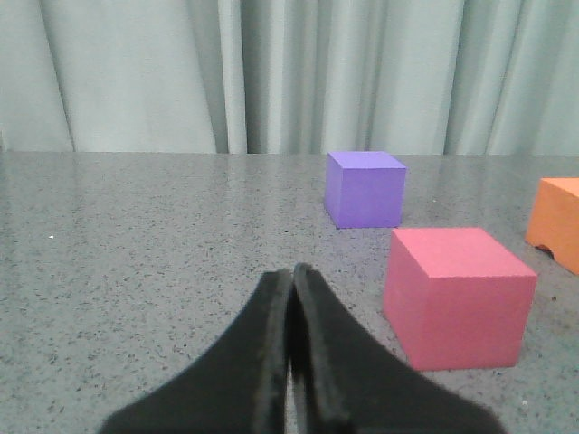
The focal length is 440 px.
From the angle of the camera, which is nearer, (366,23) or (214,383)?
(214,383)

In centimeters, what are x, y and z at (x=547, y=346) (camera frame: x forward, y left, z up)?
(26.9, -15.5, -9.0)

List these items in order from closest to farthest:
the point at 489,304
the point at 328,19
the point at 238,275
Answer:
the point at 489,304 → the point at 238,275 → the point at 328,19

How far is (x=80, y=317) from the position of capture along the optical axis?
0.914ft

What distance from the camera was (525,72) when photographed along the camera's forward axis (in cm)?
66.7

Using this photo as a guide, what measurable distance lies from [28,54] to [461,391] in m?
0.610

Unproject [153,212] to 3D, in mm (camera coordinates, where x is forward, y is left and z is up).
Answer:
(439, 135, -15)

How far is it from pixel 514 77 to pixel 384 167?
39.0cm

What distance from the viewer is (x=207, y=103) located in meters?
0.640

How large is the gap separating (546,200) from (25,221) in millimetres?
461

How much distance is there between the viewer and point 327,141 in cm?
68.0

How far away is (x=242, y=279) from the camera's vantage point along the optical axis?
32.7cm

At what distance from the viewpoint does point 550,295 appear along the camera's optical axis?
1.057 feet

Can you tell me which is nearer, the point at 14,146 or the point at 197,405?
the point at 197,405

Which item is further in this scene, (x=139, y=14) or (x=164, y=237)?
(x=139, y=14)

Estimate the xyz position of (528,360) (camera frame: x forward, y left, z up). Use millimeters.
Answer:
(257, -137, -94)

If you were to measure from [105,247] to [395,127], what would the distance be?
47.1cm

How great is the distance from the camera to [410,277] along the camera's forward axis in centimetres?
25.0

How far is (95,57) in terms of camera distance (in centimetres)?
59.1

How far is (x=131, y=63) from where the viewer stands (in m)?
0.598

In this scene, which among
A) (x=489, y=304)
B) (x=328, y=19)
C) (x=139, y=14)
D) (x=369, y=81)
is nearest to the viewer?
(x=489, y=304)

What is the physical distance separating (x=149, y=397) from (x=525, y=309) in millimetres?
229
